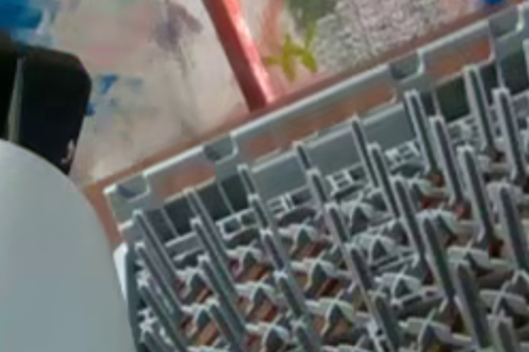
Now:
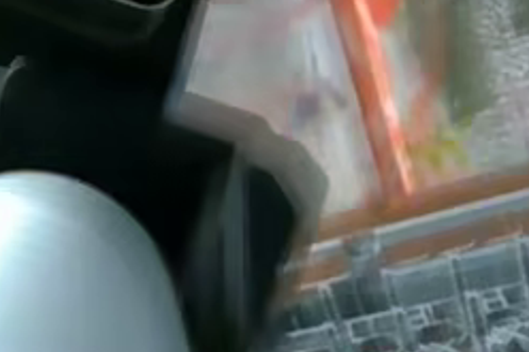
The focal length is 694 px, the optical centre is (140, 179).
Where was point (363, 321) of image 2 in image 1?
[233, 218]
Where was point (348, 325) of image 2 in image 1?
[220, 224]
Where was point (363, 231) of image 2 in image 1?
[221, 135]
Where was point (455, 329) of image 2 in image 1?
[310, 210]
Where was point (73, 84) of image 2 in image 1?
moved
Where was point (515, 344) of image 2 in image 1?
[359, 212]
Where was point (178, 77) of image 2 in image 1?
moved
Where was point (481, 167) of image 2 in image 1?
[329, 69]
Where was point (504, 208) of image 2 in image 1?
[339, 95]
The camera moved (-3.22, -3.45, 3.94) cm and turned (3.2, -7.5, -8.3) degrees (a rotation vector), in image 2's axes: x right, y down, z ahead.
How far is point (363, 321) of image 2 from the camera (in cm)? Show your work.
Same point in image 1: (233, 218)
Lens distortion: small
Corrected for the turn = (233, 218) rotated by (-3.2, 7.5, 8.3) degrees = (318, 279)
Parallax in x = 318 - 363 = -45 px
Pixels from centre = 318 - 140 = 178 px
Depth = (focal length · move right - pixels from centre · move ahead) / parallax = (694 · (-3.22) - 178 · 3.94) / (-45) = (-2234.68 - 701.32) / (-45) = -2936 / (-45) = 65.2 cm
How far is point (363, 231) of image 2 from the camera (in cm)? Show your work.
Same point in image 1: (221, 135)
Lens distortion: small
Corrected for the turn = (221, 135) rotated by (-3.2, 7.5, 8.3) degrees = (317, 192)
Parallax in x = 317 - 363 = -46 px
Pixels from centre = 317 - 140 = 177 px
Depth = (focal length · move right - pixels from centre · move ahead) / parallax = (694 · (-3.22) - 177 · 3.94) / (-46) = (-2234.68 - 697.38) / (-46) = -2932.06 / (-46) = 63.7 cm
